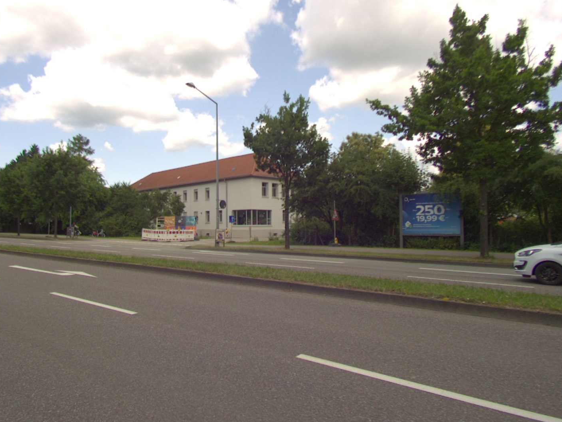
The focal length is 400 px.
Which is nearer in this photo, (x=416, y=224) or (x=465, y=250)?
(x=465, y=250)

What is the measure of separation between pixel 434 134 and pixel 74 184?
35.4 metres

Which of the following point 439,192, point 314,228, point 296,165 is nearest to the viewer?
point 296,165

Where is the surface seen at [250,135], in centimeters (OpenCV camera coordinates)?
(-183, -435, 2345)

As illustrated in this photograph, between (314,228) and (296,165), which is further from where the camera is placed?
(314,228)

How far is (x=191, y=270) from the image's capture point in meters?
9.67

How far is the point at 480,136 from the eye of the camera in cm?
1745

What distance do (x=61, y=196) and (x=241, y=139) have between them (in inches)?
961

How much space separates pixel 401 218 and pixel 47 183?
34.0m

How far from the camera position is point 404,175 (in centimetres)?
2775

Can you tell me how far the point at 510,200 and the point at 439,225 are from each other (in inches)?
168

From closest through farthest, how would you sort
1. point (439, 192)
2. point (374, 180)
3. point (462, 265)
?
point (462, 265), point (439, 192), point (374, 180)

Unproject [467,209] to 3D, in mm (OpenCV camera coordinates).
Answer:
(10959, -73, 24966)

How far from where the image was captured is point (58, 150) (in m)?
39.8

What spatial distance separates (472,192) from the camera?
78.5 feet

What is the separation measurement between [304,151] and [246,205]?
3231 cm

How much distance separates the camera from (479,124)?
17228mm

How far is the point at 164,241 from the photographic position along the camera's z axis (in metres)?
35.3

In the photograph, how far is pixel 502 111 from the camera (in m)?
17.4

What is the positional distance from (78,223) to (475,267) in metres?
51.4

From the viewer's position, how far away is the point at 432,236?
28.2m

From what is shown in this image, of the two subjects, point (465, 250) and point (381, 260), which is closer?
point (381, 260)

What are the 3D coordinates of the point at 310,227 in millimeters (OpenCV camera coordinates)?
(2592, 1459, 36230)
